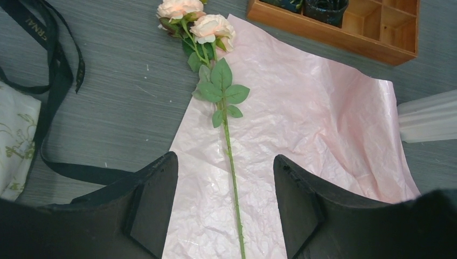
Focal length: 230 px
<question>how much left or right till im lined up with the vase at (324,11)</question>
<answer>Centering the tool tip on the vase at (324,11) calls for a sideways translation of 6.6 inches right.</answer>
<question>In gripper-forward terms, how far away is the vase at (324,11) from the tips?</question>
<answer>Projected onto the approach axis, the distance from the fingertips to the vase at (324,11) comes to 12.8 inches.</answer>
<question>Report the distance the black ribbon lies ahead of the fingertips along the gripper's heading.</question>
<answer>Counting only the direction the gripper points, the black ribbon is ahead of the jaw tips by 3.4 inches.</answer>
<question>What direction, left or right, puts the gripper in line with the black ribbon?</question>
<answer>Relative to the gripper, the black ribbon is on the left.</answer>
